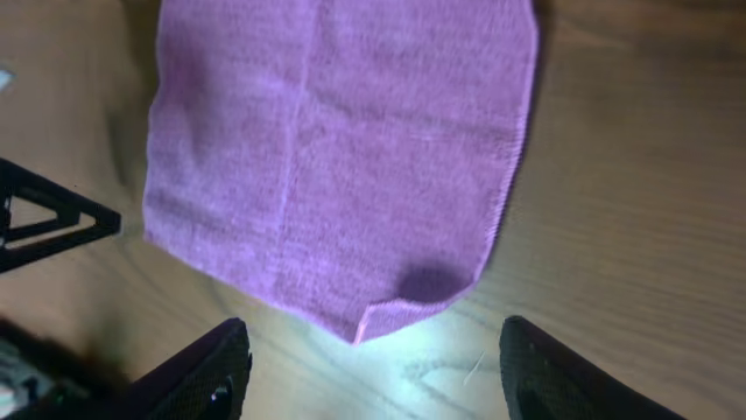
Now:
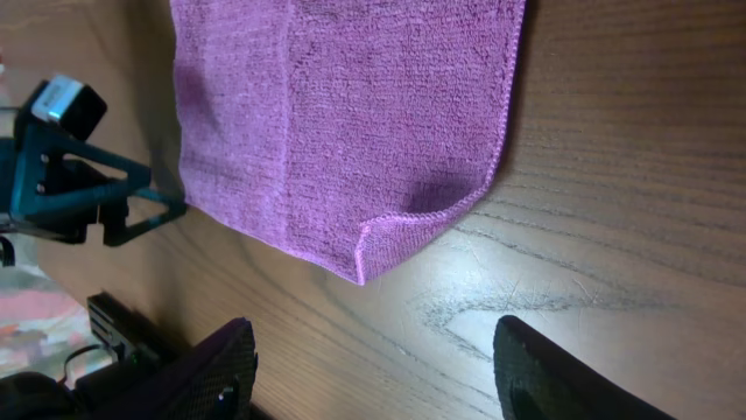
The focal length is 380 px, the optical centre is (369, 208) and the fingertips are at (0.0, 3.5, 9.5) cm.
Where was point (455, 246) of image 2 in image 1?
[437, 318]
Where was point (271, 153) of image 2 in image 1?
[262, 212]
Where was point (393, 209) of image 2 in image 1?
[390, 287]
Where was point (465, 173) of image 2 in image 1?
[455, 267]
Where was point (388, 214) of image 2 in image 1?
[397, 301]
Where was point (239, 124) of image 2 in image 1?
[226, 177]
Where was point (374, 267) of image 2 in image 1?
[372, 335]
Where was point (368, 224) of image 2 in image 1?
[376, 306]
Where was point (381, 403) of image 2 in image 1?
out of view
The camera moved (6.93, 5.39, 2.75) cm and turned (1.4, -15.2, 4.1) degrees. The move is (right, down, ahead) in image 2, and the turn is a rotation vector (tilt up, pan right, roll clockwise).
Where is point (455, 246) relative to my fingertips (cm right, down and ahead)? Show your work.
Same point in image 1: (437, 318)
Lens distortion: small
Without the rotation = (437, 318) rotated by (-1.4, 15.2, -4.1) degrees = (559, 329)
Disparity in x = 559 - 455 = 104 px
Pixels from centre = 559 - 369 = 190 px
Depth = (focal length · move right - pixels from centre · move ahead) / disparity = (380 · 6.93 - 190 · 2.75) / 104 = (2633.4 - 522.5) / 104 = 2110.9 / 104 = 20.3 cm
Right of the camera = (x - centre x) · depth / focal length = (455 - 369) · 20.3 / 380 = 4.6 cm
Down from the camera = (y - centre y) · depth / focal length = (246 - 208) · 20.3 / 380 = 2.0 cm
Offset = (right, down, depth) - fingertips = (4.6, 2.0, 20.3) - (0.0, 3.5, 9.5) = (4.6, -1.5, 10.8) cm
Would the fingertips close on that exact spot? no
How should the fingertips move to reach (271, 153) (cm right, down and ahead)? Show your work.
Same point in image 1: (262, 212)
Lens distortion: small
Without the rotation = (262, 212) rotated by (-1.4, 15.2, -4.1) degrees = (366, 225)
Disparity in x = 366 - 271 = 95 px
Pixels from centre = 366 - 369 = -3 px
Depth = (focal length · move right - pixels from centre · move ahead) / disparity = (380 · 6.93 - (-3) · 2.75) / 95 = (2633.4 - (-8.25)) / 95 = 2641.65 / 95 = 27.8 cm
Right of the camera = (x - centre x) · depth / focal length = (271 - 369) · 27.8 / 380 = -7.2 cm
Down from the camera = (y - centre y) · depth / focal length = (153 - 208) · 27.8 / 380 = -4.0 cm
Offset = (right, down, depth) - fingertips = (-7.2, -4.0, 27.8) - (0.0, 3.5, 9.5) = (-7.2, -7.5, 18.3) cm
Would the fingertips close on that exact spot? no
